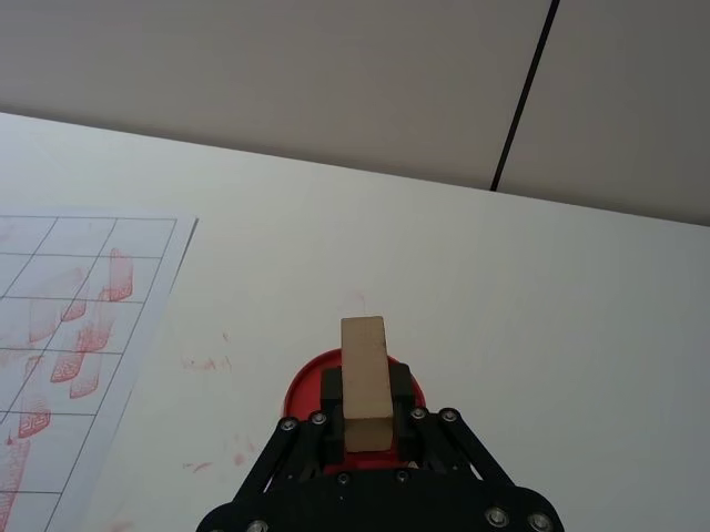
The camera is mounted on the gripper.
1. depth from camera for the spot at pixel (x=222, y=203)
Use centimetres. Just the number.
32.2
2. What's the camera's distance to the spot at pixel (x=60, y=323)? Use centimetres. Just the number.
26.5
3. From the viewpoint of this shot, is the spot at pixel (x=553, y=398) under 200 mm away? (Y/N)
N
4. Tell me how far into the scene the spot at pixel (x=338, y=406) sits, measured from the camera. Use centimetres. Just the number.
16.0
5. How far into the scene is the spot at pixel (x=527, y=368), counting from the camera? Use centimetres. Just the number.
25.7
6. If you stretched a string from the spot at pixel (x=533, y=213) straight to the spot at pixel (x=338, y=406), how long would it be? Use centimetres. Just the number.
23.2
